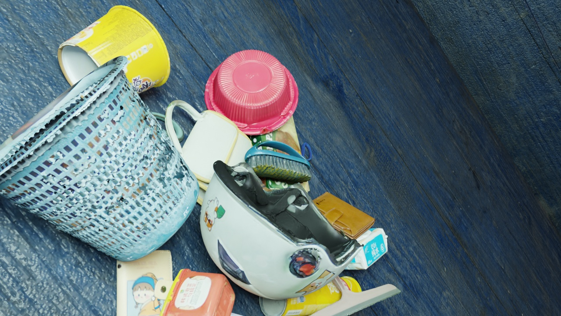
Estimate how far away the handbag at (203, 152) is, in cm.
71.0
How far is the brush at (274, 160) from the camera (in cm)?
75.3
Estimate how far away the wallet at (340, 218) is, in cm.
88.1
